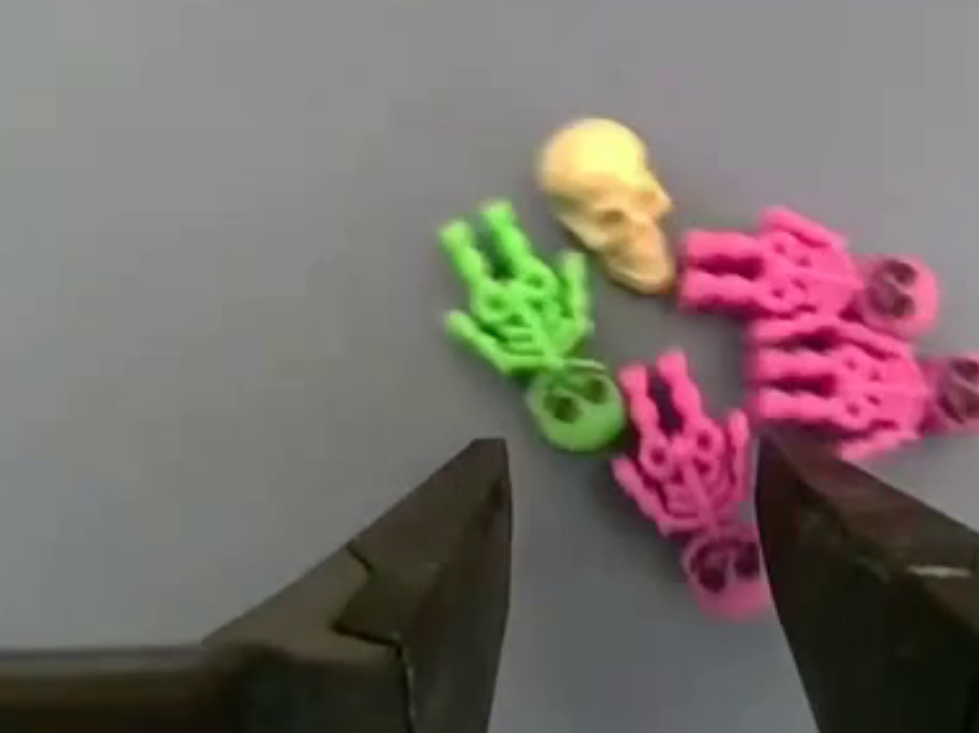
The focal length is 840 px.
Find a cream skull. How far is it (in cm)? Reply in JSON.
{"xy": [600, 187], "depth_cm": 11.2}
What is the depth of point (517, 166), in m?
0.125
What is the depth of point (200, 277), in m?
0.119
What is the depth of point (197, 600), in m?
0.112
